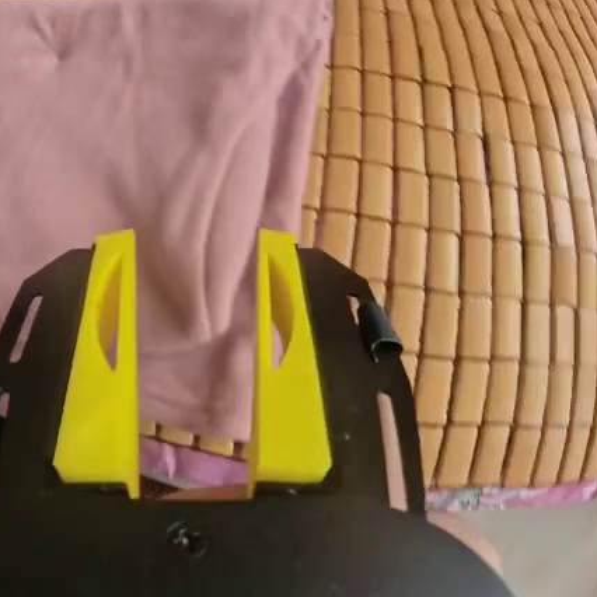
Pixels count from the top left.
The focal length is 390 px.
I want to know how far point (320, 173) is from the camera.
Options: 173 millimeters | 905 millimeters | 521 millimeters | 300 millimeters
300 millimeters
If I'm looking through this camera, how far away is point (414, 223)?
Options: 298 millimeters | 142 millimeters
298 millimeters
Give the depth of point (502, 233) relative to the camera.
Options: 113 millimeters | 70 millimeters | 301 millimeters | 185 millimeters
301 millimeters
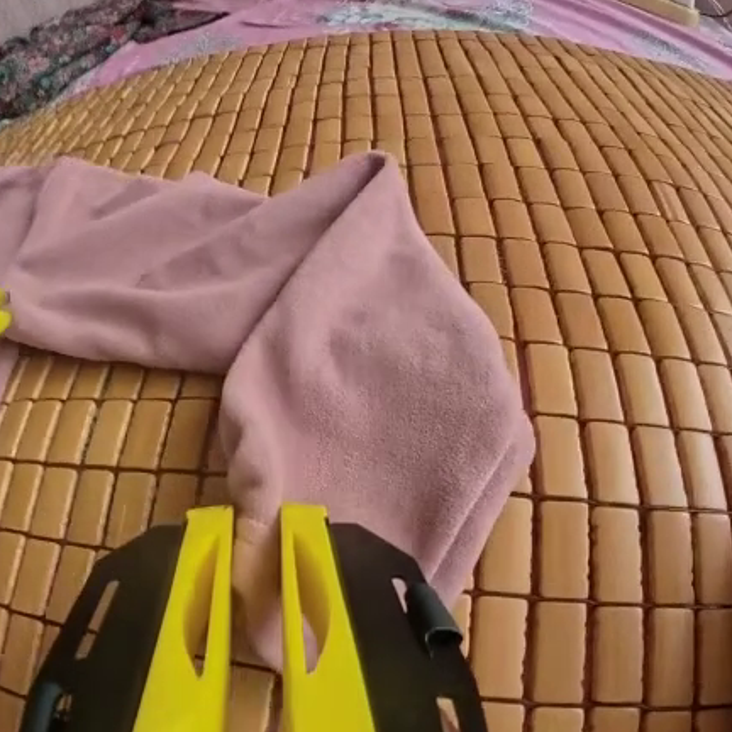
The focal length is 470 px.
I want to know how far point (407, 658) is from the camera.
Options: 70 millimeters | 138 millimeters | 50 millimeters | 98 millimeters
70 millimeters
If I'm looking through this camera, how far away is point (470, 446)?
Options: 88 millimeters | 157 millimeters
157 millimeters
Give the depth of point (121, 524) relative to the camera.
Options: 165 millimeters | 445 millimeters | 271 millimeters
165 millimeters
